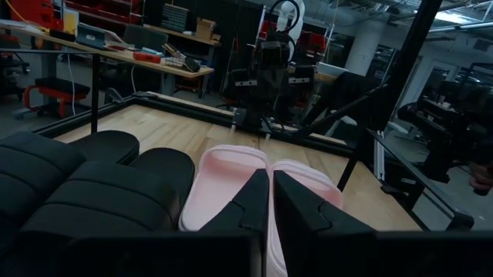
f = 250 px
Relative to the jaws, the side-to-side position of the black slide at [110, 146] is 19.1 cm left.
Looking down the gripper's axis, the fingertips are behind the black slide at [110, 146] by 20.4 cm.
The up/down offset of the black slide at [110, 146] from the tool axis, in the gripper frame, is 6.2 cm down.
